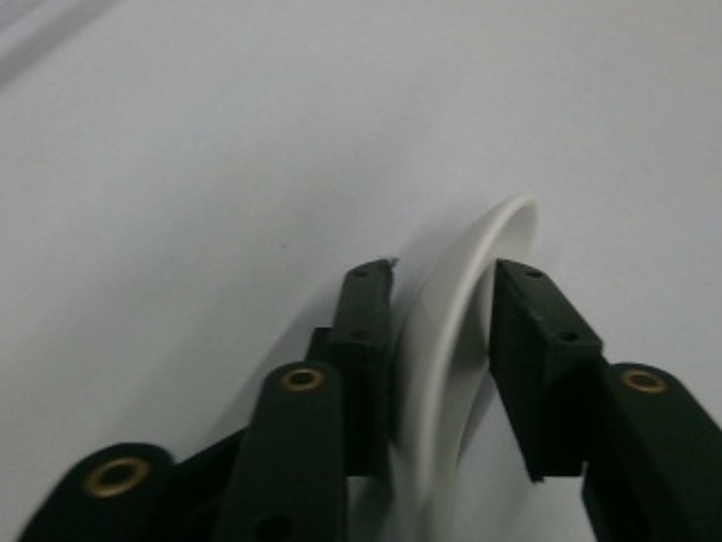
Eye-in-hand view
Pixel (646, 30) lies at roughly 15cm from the camera.
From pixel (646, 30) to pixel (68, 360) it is 19cm.
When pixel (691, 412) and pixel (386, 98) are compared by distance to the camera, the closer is pixel (691, 412).
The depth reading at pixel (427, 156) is 13cm.
